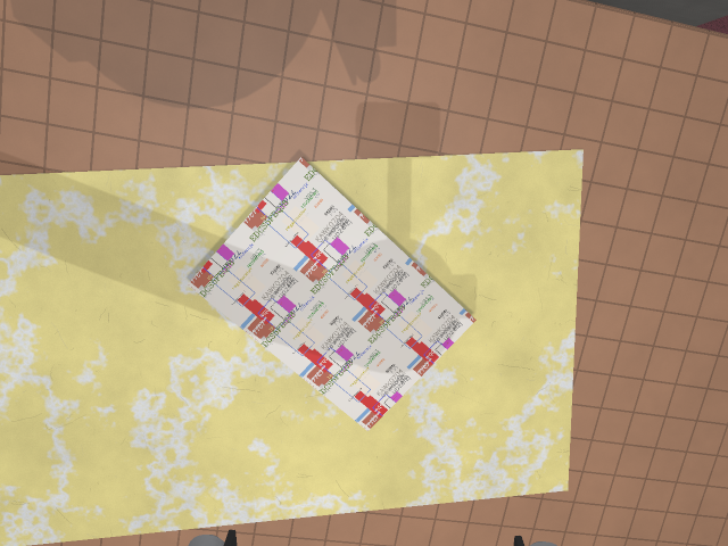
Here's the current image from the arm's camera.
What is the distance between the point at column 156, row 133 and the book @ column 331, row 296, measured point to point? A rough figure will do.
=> Best guess: 17cm.
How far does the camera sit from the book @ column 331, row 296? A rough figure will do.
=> 39cm or so.
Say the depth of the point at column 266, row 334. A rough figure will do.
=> 39cm from the camera.
